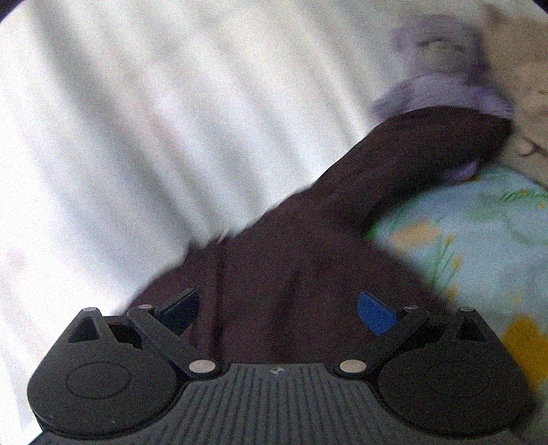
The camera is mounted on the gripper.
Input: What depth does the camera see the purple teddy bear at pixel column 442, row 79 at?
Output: 31.7 centimeters
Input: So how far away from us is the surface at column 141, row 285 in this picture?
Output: 73.7 centimeters
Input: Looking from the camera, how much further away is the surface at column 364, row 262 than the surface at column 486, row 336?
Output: 21.9 centimeters
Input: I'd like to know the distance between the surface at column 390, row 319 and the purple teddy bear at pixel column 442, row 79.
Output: 44.9 centimeters
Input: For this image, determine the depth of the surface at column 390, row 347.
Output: 6.4 centimeters
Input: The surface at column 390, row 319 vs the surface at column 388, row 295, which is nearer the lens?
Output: the surface at column 390, row 319
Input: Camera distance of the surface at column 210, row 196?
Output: 65.7 centimeters
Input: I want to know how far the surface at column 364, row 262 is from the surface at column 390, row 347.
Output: 22.6 centimeters
